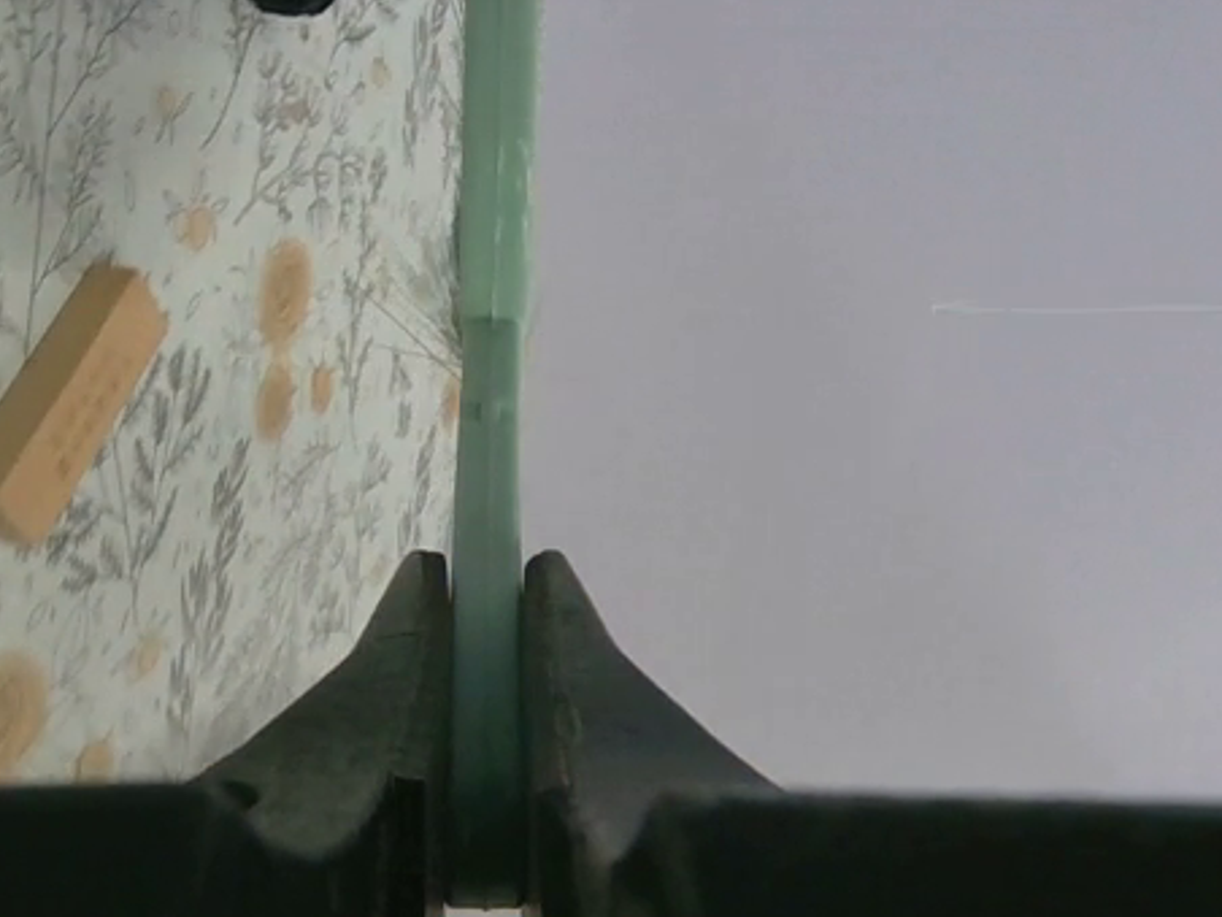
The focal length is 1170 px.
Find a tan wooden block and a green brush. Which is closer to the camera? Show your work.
Tan wooden block: at (58, 398), depth ≈ 29.2 cm
Green brush: at (498, 285), depth ≈ 15.8 cm
Compare the depths: 15.8 < 29.2
Answer: green brush
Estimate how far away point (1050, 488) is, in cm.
56.9
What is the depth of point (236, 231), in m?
0.39
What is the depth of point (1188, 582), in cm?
55.0
